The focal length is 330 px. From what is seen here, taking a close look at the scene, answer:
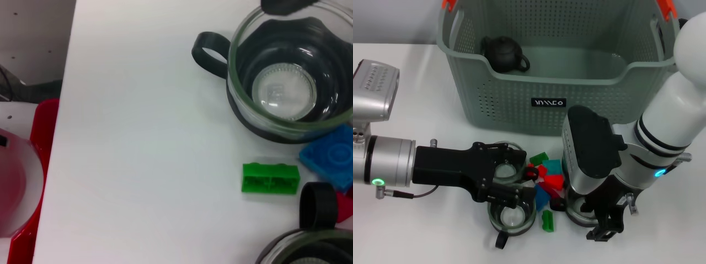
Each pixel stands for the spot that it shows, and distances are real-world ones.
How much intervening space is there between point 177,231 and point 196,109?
0.08 m

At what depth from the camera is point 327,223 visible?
0.17 meters

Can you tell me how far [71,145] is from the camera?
0.23 m

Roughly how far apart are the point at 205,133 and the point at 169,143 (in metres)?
0.03

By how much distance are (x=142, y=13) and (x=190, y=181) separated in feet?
0.42

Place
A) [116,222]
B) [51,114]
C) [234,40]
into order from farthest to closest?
[51,114], [116,222], [234,40]

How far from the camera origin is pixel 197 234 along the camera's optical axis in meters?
0.20

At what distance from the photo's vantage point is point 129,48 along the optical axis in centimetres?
24.0

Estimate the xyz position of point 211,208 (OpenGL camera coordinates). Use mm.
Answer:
(20, -46, -208)

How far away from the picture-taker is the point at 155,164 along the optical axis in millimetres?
218

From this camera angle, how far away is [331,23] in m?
0.19

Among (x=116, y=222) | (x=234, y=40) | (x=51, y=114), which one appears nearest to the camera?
(x=234, y=40)

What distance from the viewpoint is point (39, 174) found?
2.218 ft

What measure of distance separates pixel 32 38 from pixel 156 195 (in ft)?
2.49

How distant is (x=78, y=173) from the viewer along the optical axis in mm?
222

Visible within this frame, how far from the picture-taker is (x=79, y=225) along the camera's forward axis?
0.700 feet

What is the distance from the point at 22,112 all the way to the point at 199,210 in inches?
27.86

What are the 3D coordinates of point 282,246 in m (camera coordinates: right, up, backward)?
(0.049, -0.054, -0.161)

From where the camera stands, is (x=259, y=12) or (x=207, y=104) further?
(x=207, y=104)

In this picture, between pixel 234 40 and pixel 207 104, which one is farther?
pixel 207 104

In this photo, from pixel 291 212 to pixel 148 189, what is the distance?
88 millimetres

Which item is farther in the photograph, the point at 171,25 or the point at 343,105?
the point at 171,25

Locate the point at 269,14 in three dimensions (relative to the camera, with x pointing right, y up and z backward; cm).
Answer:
(5.0, 6.7, -18.7)
